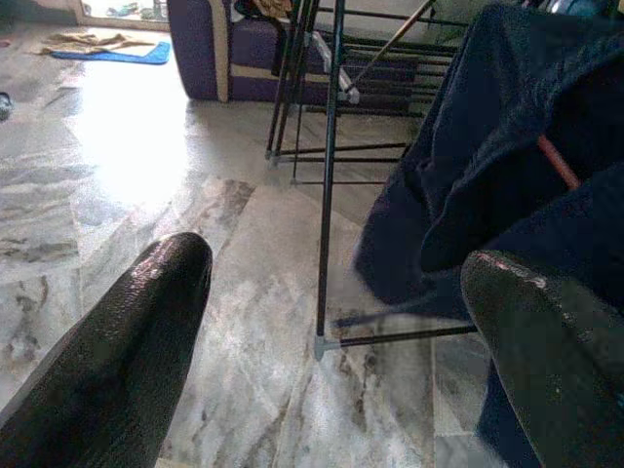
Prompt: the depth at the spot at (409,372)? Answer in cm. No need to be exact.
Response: 87 cm.

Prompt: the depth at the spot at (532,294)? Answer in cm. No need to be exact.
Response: 7 cm.

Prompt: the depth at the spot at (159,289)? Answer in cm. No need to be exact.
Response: 7 cm.

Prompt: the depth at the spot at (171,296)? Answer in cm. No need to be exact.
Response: 7 cm.

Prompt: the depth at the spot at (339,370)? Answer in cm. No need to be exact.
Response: 86 cm.

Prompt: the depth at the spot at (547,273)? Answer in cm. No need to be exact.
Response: 7 cm.

